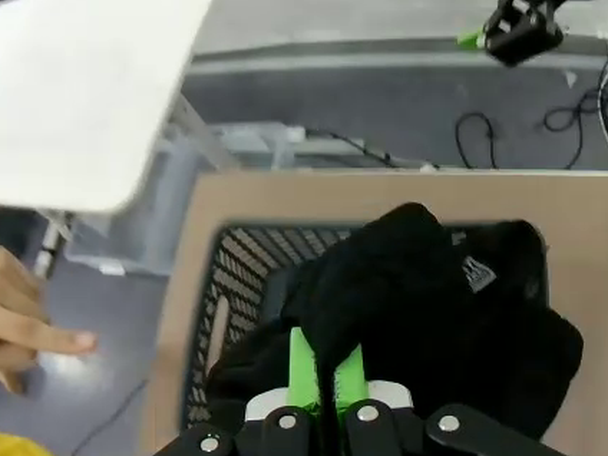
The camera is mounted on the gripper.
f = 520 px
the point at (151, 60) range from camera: 83.6 cm
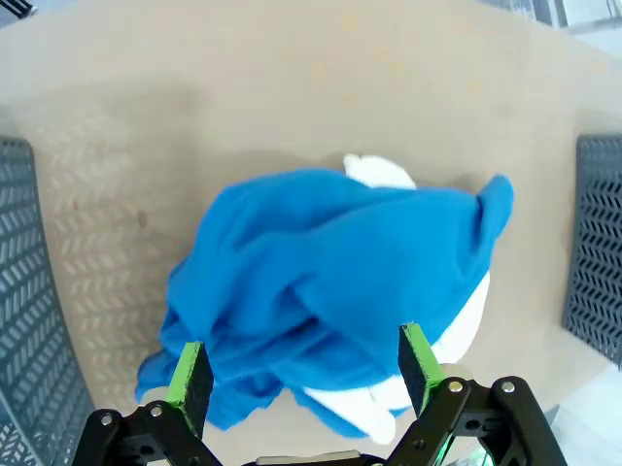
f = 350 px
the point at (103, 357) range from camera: 26.4 cm
